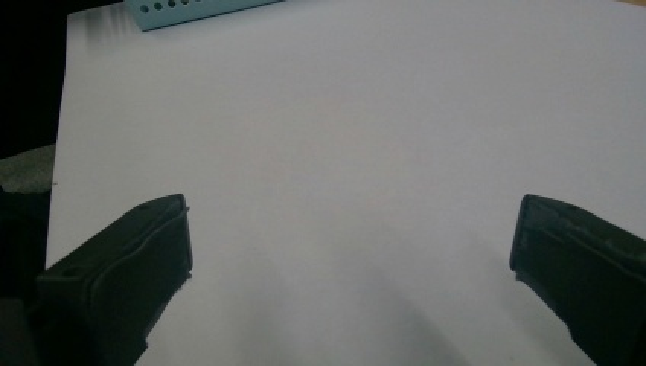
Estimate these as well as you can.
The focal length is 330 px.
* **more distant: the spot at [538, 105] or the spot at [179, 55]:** the spot at [179, 55]
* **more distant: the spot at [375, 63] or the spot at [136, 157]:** the spot at [375, 63]
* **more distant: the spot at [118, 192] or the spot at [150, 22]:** the spot at [150, 22]
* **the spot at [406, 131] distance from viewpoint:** 20.4 cm
